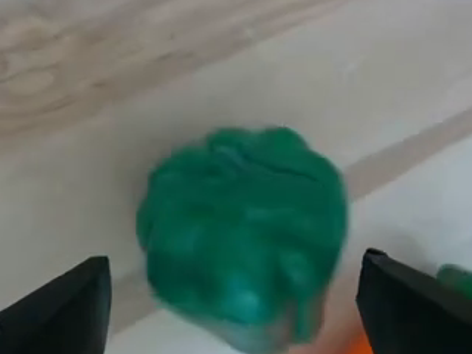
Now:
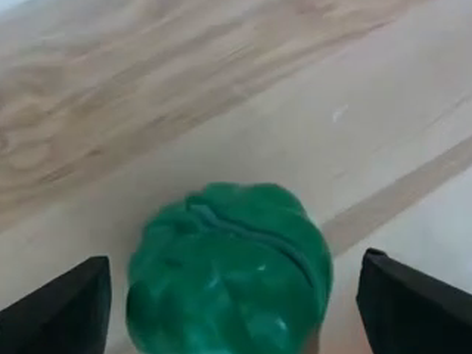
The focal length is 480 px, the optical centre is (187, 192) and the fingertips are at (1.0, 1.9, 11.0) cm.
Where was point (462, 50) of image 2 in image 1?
out of view
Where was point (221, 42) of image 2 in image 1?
out of view
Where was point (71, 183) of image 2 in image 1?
[75, 114]
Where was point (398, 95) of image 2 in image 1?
[412, 52]
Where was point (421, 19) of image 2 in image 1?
out of view
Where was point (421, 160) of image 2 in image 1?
[429, 121]
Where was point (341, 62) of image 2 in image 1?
[358, 13]
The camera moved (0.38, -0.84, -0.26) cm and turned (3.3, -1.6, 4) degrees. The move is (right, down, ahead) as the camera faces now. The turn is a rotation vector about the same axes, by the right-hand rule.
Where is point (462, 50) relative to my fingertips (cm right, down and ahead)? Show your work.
Match in image 1: out of view, so can't triangulate
Estimated depth ≈ 14.3 cm
Right of the camera = (x − centre x) × depth / focal length = (462 − 187) × 14.3 / 480 = 8.2 cm
Down from the camera = (y − centre y) × depth / focal length = (50 − 192) × 14.3 / 480 = -4.2 cm
Offset = (right, down, depth) − fingertips = (8.2, -4.2, 14.3) − (1.0, 1.9, 11.0) = (7.2, -6.1, 3.3) cm
If I closed now, would that point be between the fingertips? no
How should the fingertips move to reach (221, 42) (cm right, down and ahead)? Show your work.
Match in image 1: out of view, so can't triangulate
Estimated depth ≈ 12.7 cm
Right of the camera = (x − centre x) × depth / focal length = (221 − 187) × 12.7 / 480 = 0.9 cm
Down from the camera = (y − centre y) × depth / focal length = (42 − 192) × 12.7 / 480 = -4.0 cm
Offset = (right, down, depth) − fingertips = (0.9, -4.0, 12.7) − (1.0, 1.9, 11.0) = (-0.1, -5.9, 1.7) cm
If I closed now, would that point be between the fingertips? no
